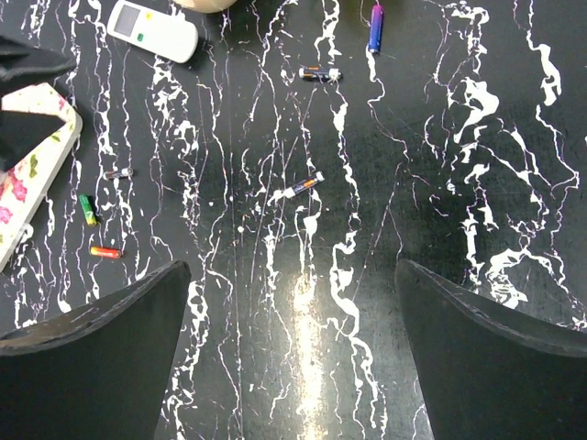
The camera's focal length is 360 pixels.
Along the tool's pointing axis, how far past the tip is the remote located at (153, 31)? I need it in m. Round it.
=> 0.37
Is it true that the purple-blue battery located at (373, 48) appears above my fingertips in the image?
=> Yes.
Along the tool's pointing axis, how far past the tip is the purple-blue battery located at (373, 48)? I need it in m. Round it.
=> 0.27
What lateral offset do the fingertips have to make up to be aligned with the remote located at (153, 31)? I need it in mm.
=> left by 169
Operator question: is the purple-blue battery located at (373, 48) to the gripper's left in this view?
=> No.
